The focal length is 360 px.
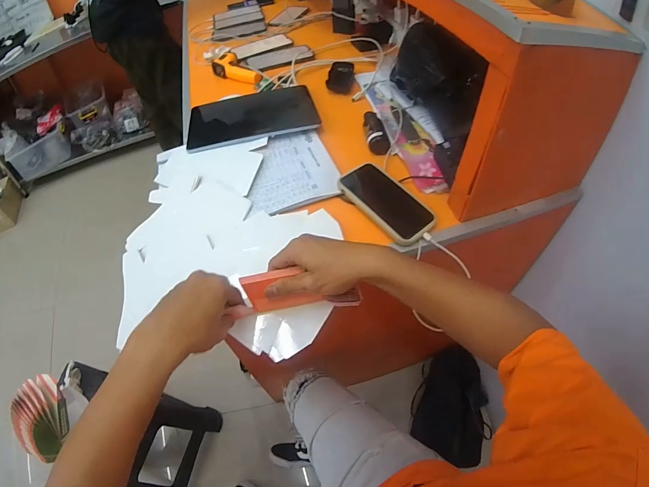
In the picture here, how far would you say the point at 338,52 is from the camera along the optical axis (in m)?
0.816

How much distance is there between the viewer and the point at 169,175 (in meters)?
0.578

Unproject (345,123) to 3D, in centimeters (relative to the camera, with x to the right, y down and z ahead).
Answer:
(4.4, -22.4, 65.5)

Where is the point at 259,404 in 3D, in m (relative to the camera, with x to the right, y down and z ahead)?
(-0.209, 0.555, 1.143)

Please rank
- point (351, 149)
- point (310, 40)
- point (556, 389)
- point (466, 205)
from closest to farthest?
point (556, 389)
point (466, 205)
point (351, 149)
point (310, 40)

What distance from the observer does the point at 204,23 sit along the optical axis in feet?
3.294

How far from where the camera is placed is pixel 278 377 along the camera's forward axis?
0.805 metres

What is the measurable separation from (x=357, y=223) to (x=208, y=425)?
0.902 meters

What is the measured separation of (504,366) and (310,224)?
32.7 centimetres

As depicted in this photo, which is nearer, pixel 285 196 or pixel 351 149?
pixel 285 196

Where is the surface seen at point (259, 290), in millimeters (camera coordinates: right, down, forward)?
(-79, 58, 435)

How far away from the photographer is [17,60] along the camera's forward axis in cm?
127.0

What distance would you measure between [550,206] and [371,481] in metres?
0.577

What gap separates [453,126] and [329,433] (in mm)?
586

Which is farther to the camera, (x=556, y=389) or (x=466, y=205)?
(x=466, y=205)

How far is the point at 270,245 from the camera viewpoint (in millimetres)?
511

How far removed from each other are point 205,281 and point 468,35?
1.360ft

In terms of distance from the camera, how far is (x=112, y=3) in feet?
2.769

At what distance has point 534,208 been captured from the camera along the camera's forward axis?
0.565 meters

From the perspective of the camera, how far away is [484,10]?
1.014ft

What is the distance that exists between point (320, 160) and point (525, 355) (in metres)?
0.432

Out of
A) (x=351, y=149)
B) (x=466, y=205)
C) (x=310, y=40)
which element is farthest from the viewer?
(x=310, y=40)
